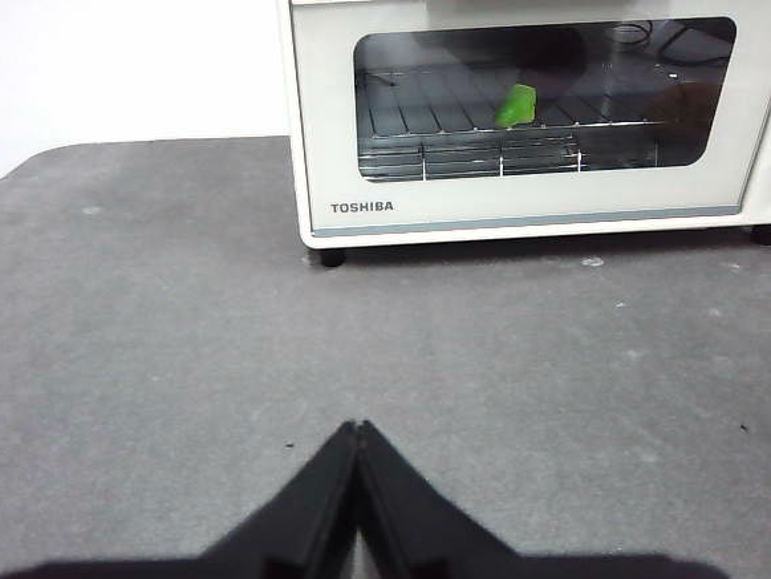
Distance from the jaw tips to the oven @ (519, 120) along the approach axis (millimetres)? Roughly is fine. 292
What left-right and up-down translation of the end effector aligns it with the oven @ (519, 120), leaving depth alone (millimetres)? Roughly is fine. 101 right / 56 up
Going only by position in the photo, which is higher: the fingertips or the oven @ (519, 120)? the oven @ (519, 120)
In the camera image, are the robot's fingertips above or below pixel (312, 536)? above
